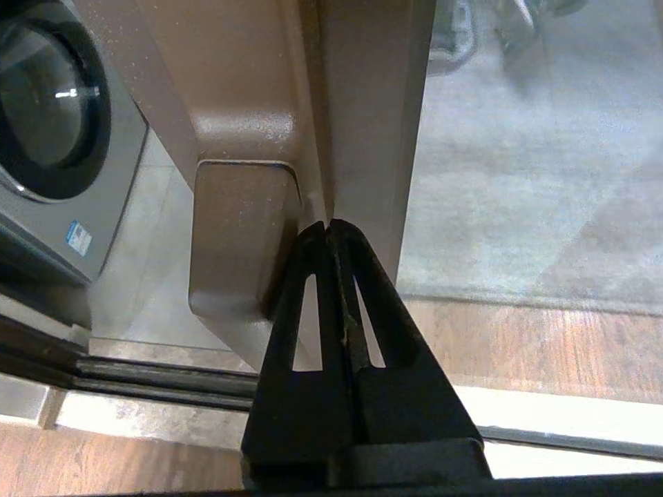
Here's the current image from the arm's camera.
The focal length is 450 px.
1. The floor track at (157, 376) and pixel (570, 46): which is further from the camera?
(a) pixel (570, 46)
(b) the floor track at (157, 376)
(a) pixel (570, 46)
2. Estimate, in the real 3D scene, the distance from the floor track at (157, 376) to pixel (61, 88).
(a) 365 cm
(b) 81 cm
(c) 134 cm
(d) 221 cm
(b) 81 cm
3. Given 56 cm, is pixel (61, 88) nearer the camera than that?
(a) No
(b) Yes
(a) No
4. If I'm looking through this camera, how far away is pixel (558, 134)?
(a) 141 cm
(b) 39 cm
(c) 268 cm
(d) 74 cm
(a) 141 cm
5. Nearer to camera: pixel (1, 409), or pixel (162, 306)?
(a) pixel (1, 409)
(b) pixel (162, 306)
(a) pixel (1, 409)
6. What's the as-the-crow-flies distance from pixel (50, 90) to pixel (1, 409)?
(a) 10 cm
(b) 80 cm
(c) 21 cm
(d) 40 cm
(b) 80 cm
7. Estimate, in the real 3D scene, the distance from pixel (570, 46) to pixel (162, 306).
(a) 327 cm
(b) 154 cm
(b) 154 cm
